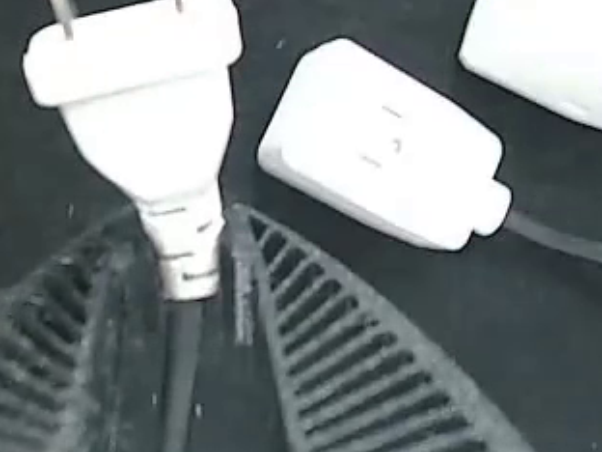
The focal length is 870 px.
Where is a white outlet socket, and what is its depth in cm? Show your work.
Position in the image: (384, 145)
Edge pixels: (283, 93), (506, 213)
Size in the image = √((506 − 283)² + (213 − 93)²) = 253 px
Actual size ≈ 5.7 cm
Distance from the camera = focal length × actual size / size in the image = 870 × 5.7 / 253 = 19.6 cm
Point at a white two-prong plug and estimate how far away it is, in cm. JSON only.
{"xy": [132, 64], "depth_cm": 9.8}
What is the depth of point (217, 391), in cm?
19.1
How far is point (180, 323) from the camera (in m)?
0.117
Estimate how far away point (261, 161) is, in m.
0.197
